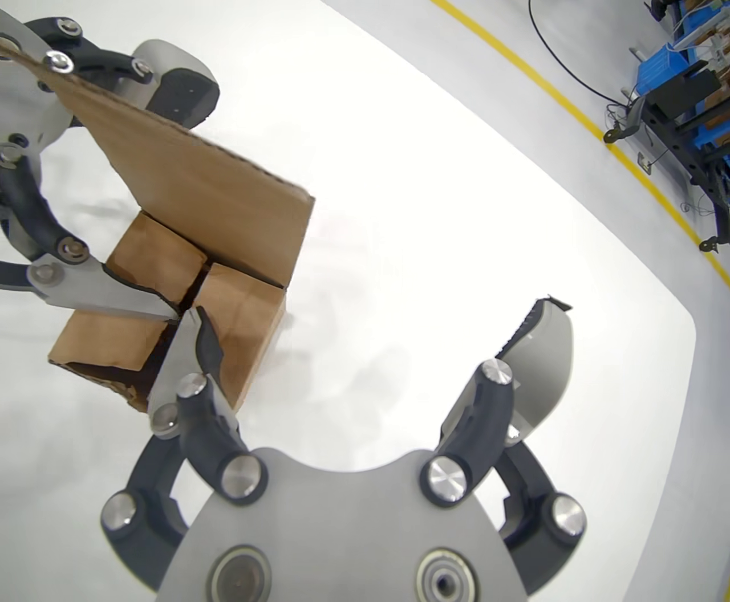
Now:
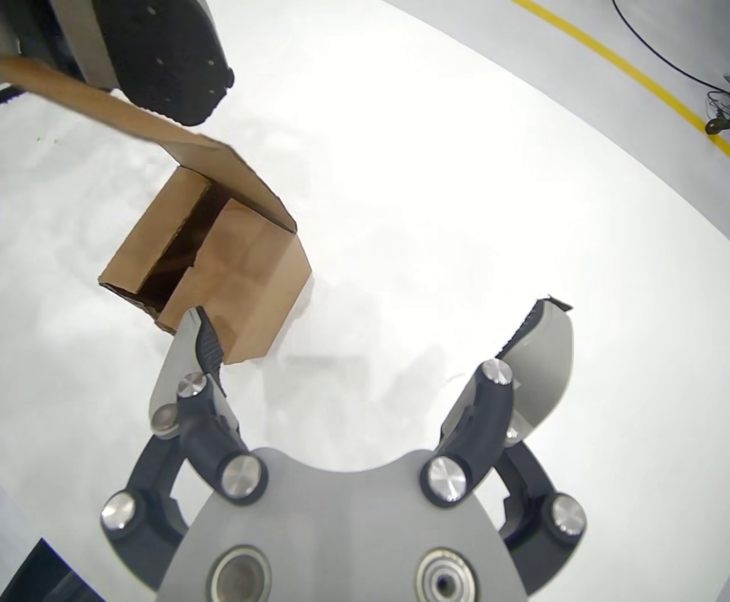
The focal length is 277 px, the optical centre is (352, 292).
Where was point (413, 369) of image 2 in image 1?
[391, 387]
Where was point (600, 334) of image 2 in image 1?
hidden
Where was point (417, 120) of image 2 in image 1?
[380, 141]
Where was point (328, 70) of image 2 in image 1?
[287, 80]
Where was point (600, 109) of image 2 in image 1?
[516, 117]
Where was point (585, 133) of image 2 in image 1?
[522, 159]
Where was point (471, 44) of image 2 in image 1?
[404, 45]
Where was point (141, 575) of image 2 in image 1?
on the gripper
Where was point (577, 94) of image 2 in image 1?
[497, 103]
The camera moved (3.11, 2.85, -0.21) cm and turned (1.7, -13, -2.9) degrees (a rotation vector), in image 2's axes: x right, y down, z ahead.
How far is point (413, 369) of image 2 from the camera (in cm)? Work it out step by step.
In image 1: (391, 387)
Lens distortion: small
With the camera's turn undone = (391, 387) rotated by (-1.7, 13, 2.9) degrees = (454, 406)
Disparity in x = 454 - 413 = 41 px
Pixels from centre = 454 - 352 = 102 px
Depth = (focal length * move right - pixels from centre * move ahead) / disparity = (277 * 3.11 - 102 * (-0.21)) / 41 = (861.47 - (-21.42)) / 41 = 882.89 / 41 = 21.5 cm
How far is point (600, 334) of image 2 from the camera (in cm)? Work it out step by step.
In image 1: hidden, so can't triangulate
Estimated depth: about 22.6 cm
